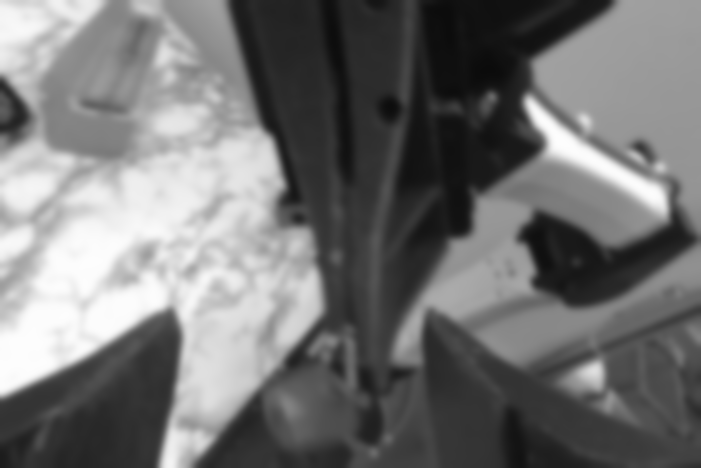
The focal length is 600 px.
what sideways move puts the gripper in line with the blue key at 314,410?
Maybe 0.003 meters right.
